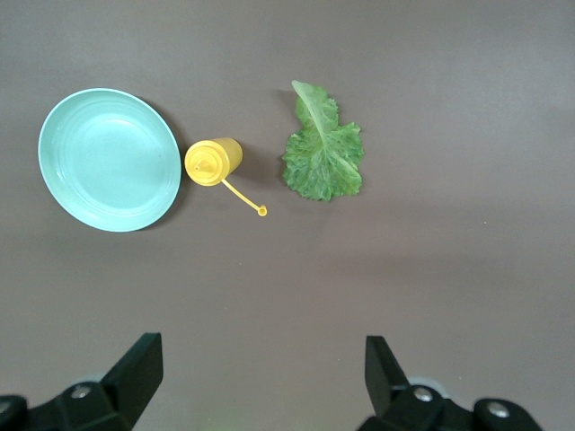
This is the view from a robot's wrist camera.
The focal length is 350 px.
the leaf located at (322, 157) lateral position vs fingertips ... Right by 59 millimetres
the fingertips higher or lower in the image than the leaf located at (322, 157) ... Lower
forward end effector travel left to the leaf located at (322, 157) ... 333 millimetres
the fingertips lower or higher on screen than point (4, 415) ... Higher
